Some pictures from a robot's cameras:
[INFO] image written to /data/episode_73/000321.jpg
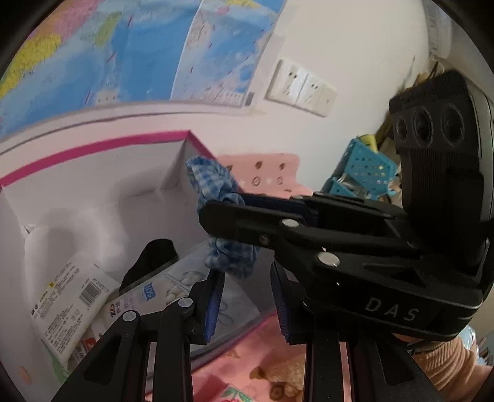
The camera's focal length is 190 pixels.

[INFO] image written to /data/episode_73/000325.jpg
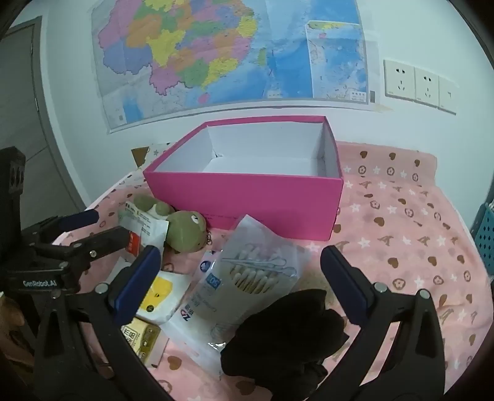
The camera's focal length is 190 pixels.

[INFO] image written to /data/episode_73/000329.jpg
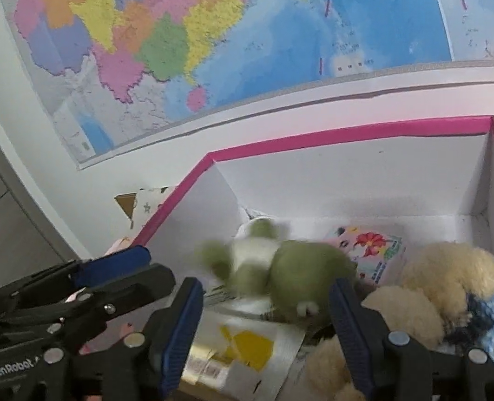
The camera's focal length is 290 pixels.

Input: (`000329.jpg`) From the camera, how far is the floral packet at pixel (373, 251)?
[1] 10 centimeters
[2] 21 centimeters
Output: 2
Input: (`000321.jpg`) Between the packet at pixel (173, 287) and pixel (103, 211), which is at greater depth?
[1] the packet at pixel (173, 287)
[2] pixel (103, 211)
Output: 2
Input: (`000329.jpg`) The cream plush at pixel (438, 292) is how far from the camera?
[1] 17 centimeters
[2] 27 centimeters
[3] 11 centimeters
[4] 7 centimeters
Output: 3
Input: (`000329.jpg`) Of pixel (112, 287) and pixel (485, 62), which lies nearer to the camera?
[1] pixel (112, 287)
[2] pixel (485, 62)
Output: 1
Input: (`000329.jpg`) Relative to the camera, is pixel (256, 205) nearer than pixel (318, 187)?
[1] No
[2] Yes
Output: 1
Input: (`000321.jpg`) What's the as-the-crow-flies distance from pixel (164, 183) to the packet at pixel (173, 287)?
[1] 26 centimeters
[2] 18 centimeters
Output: 2
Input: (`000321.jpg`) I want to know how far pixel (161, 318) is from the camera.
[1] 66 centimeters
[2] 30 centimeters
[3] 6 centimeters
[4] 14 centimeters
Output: 3
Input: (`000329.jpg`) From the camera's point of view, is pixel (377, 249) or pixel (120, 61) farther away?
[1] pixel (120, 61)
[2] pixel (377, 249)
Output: 1
